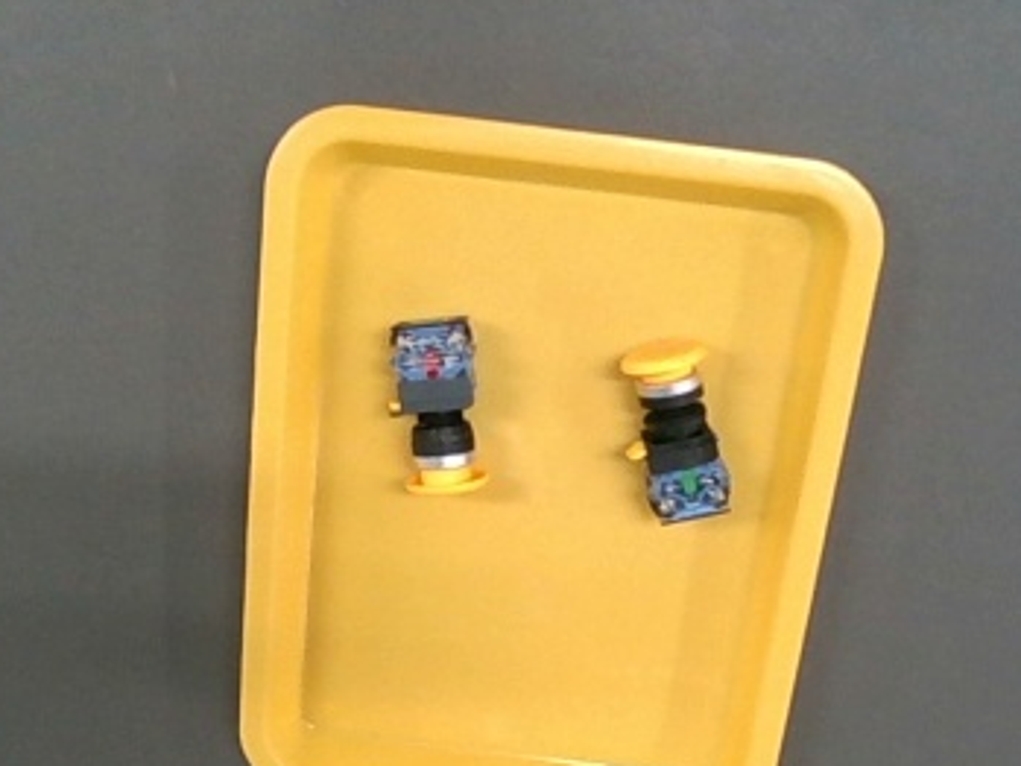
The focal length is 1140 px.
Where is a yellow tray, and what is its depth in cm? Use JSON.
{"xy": [522, 653], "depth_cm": 56.9}
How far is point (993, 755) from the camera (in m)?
0.570
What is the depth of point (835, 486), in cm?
50.4
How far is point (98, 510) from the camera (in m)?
0.562
